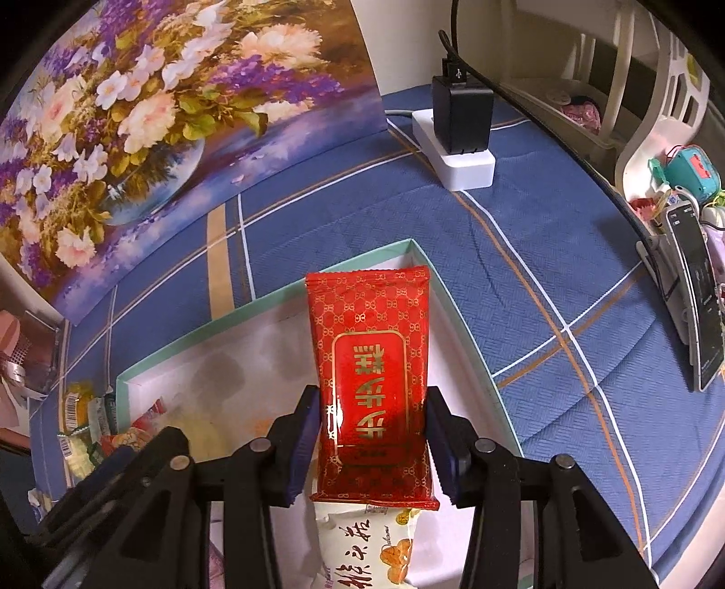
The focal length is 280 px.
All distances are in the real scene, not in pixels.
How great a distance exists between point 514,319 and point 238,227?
26.7 centimetres

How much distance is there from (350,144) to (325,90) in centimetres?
7.4

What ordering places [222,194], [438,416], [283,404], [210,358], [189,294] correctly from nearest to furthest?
[438,416]
[283,404]
[210,358]
[189,294]
[222,194]

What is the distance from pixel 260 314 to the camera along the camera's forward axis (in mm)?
187

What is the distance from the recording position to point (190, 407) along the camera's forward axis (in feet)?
0.61

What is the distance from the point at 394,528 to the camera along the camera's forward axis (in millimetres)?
118

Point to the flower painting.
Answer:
(136, 113)

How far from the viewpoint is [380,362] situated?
0.382 feet

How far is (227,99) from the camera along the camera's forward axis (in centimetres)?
18.9

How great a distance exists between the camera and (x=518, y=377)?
0.15 meters

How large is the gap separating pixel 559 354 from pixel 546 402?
34mm

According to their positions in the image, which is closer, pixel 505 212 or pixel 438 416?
pixel 438 416

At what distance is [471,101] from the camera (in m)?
0.15

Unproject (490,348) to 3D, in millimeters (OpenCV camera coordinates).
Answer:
(80, 19, 166)

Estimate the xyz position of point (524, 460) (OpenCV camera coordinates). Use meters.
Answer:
(0.050, 0.045, 0.070)

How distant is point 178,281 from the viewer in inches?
9.72

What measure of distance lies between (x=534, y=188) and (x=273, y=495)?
293 millimetres
